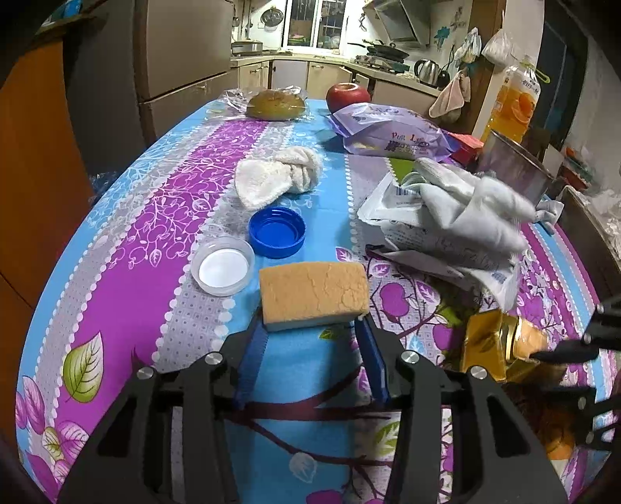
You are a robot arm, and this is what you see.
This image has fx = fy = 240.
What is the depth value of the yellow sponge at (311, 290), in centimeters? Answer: Approx. 11.0 centimeters.
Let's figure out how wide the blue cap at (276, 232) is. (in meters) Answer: Approx. 0.041 meters.
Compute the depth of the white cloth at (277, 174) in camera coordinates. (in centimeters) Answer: Approx. 17.2 centimeters.
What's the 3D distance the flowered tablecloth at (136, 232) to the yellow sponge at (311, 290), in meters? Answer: Approx. 0.160 meters.
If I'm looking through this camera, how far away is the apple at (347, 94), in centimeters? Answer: Approx. 33.5 centimeters.
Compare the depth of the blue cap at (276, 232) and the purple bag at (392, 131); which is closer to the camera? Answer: The blue cap.
